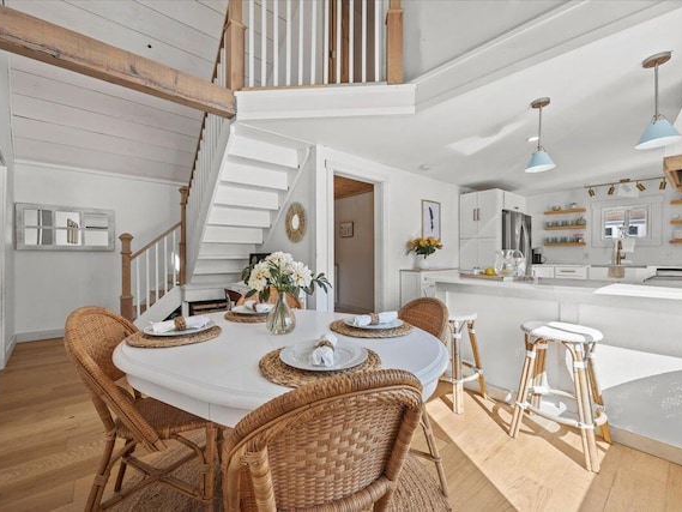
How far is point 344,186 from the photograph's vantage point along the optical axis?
5639 millimetres

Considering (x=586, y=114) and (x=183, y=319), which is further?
(x=586, y=114)

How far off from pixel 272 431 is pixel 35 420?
2.54 m

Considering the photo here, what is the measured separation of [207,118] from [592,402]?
4.03m

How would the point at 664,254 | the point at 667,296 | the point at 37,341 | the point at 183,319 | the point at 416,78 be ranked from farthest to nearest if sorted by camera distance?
the point at 664,254 → the point at 37,341 → the point at 416,78 → the point at 667,296 → the point at 183,319

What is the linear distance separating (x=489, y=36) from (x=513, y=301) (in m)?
1.73

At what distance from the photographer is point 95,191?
4370mm

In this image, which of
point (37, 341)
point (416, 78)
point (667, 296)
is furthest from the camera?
point (37, 341)

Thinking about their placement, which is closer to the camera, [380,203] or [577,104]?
[577,104]

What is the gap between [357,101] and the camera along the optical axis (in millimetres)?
2530

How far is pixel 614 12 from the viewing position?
162 centimetres

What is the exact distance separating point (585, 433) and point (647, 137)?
1.64m

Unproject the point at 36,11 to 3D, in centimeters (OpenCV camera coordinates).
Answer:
(-282, -226, 301)

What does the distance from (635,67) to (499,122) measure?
884 mm

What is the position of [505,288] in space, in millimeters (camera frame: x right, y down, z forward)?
(1155, 226, 2375)

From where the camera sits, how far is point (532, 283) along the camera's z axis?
234 cm

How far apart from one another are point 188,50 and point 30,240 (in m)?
2.97

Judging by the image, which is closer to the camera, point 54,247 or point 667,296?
point 667,296

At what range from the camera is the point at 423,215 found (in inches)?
177

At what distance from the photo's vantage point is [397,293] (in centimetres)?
419

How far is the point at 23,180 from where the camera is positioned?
3927 mm

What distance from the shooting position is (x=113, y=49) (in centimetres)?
214

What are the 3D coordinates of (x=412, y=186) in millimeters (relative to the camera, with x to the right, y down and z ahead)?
(941, -916, 4395)
